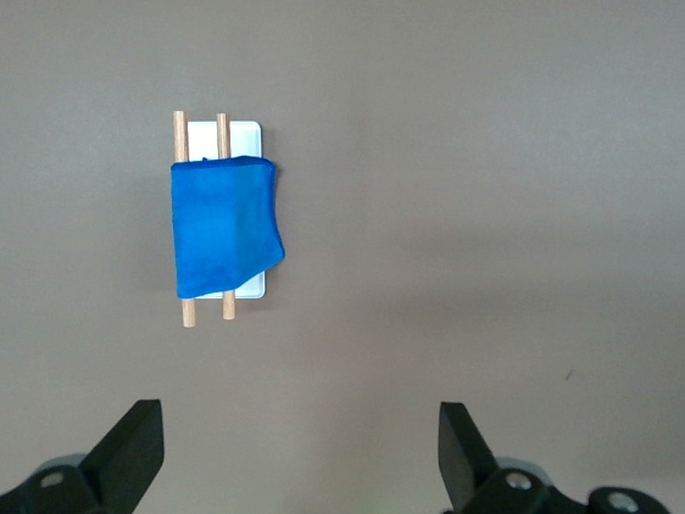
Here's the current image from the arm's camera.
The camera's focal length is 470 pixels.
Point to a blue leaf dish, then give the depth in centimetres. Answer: not visible
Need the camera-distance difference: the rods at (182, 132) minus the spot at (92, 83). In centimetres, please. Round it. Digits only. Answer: -11
